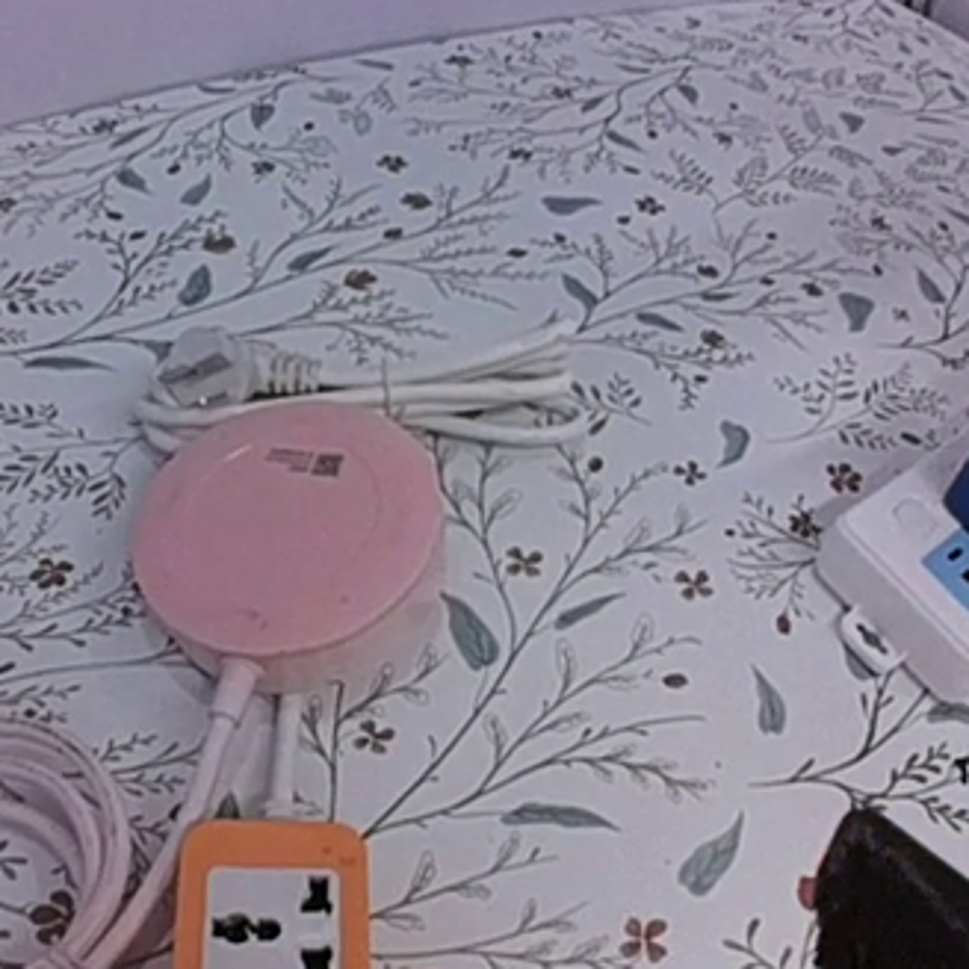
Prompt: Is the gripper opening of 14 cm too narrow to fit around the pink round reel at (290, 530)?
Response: no

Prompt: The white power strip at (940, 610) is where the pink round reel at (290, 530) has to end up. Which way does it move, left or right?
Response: right

